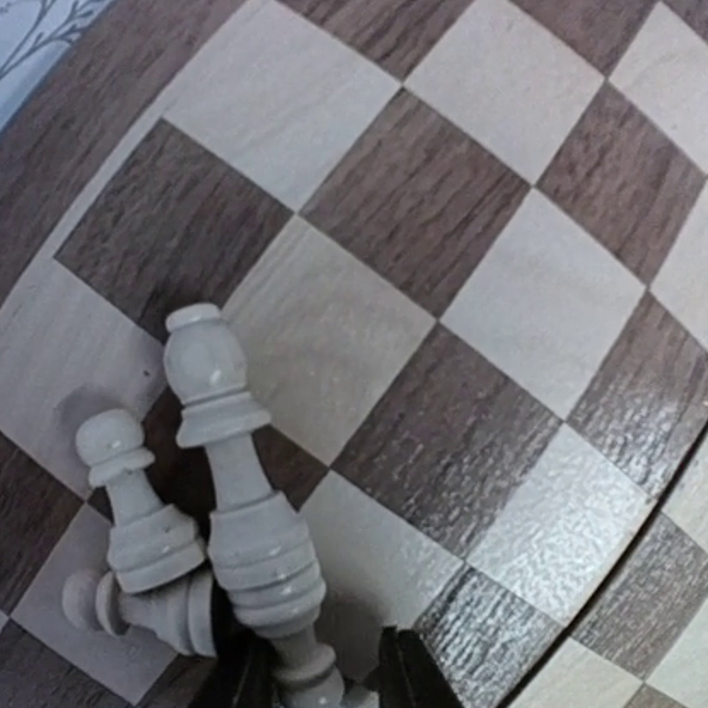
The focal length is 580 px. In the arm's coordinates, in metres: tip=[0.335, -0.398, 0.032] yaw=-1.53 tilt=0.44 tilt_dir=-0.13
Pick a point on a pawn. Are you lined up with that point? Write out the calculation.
Pawn: at (156, 546)
Spot straight below the gripper: (326, 653)
Gap right in the picture ≈ -0.026 m
Gap up in the picture ≈ 0.024 m
Picture right, in the arm's axes = (cos(yaw), sin(yaw)) = (cos(-1.53), sin(-1.53)) = (0.041, -0.999)
Picture up, in the arm's axes = (-sin(yaw), cos(yaw)) = (0.999, 0.041)
Move = gap right × picture right + gap up × picture up = -0.026 × (0.041, -0.999) + 0.024 × (0.999, 0.041) = (0.023, 0.027) m
Target = tip + move = (0.335, -0.398) + (0.023, 0.027) = (0.358, -0.371) m
Distance to move = √(0.023² + 0.027²) = 0.035 m
Lined up (within 0.02 m)? 0.035 ≥ 0.02, so no
